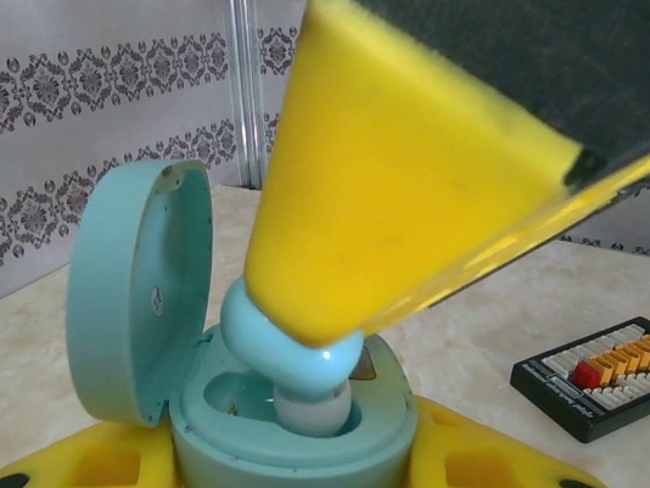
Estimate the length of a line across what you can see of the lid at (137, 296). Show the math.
True size ≈ 3.7 cm
Endpoints: (125, 423), (151, 161)
Apparent size = √((151 − 125)² + (423 − 161)²) = 263 px
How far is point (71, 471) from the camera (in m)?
0.063
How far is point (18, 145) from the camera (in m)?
0.513
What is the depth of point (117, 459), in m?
0.068
